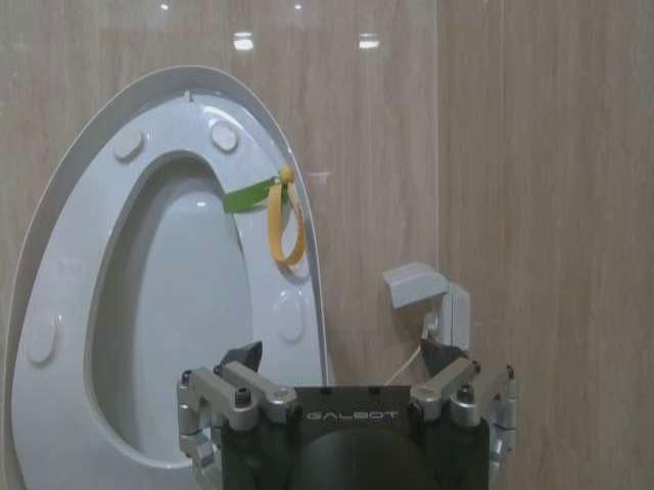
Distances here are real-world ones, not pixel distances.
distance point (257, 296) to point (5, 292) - 642 mm.
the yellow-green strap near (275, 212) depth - 380 mm.
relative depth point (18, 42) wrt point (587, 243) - 320 mm.
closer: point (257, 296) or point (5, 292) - Point (257, 296).
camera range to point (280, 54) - 692 mm.
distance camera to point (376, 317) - 685 mm.
